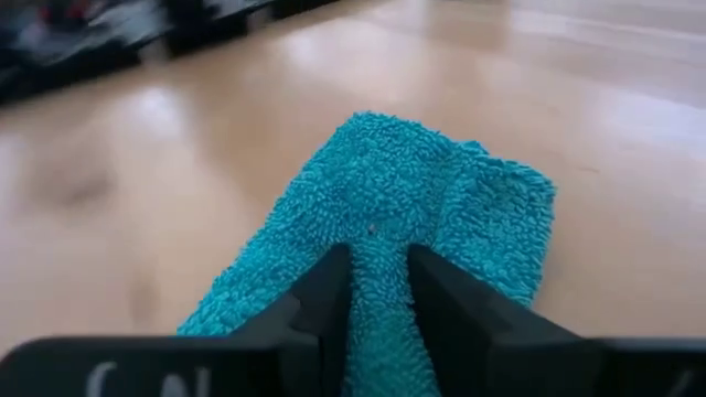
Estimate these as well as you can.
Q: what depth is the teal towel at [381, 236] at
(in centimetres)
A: Approx. 11.7 centimetres.
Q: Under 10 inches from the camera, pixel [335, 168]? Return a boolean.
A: True
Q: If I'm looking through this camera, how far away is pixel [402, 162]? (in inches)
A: Approx. 5.2 inches.
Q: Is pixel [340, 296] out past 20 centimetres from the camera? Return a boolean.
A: False
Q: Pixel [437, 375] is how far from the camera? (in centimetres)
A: Approx. 8.4 centimetres.
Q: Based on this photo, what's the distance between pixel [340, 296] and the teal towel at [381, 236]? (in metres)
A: Approx. 0.045 metres.
